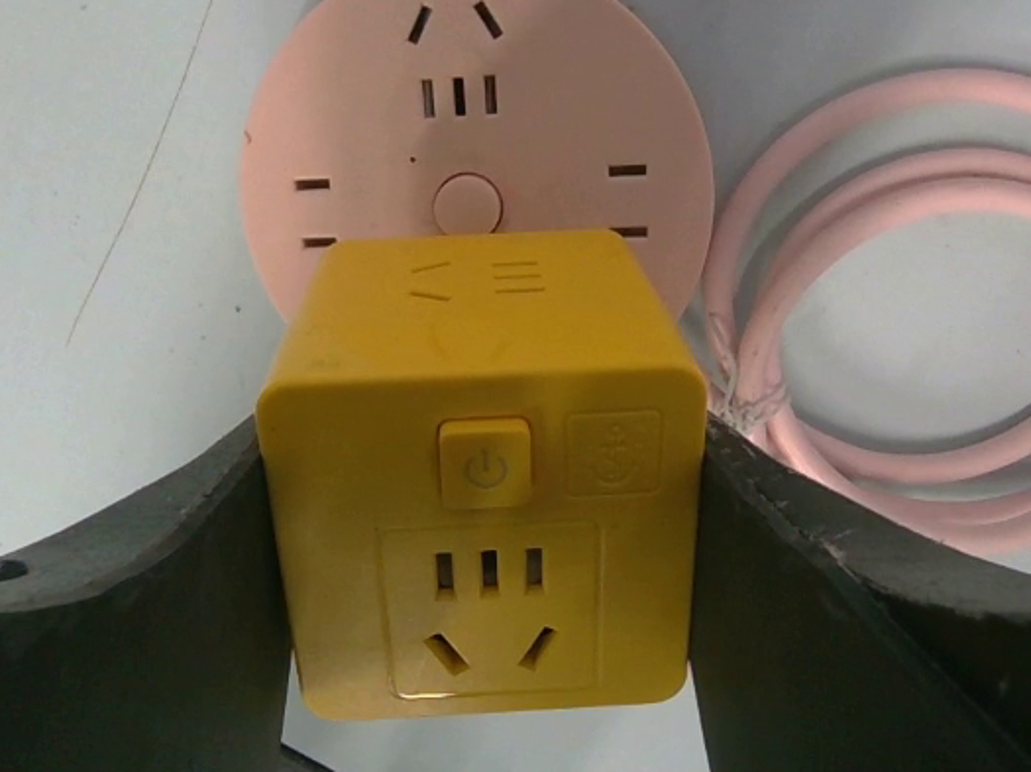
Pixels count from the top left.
The yellow cube socket at [482, 399] has a width of 5.6 cm.
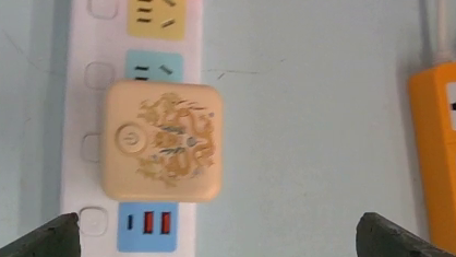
The beige plug cube has a width of 5.6 cm.
